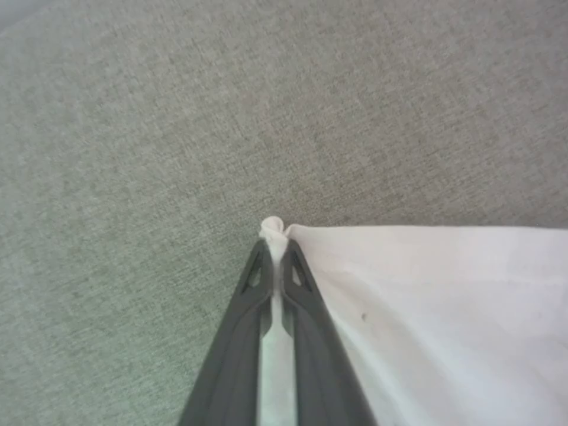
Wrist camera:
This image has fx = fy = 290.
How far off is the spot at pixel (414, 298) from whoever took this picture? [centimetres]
9.4 cm
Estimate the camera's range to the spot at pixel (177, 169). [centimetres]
9.6 cm
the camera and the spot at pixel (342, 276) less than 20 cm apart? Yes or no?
yes
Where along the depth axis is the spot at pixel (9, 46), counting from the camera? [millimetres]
100 mm
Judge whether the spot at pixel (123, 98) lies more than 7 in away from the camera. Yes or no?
no
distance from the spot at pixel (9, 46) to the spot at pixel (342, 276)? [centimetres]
14.2 cm
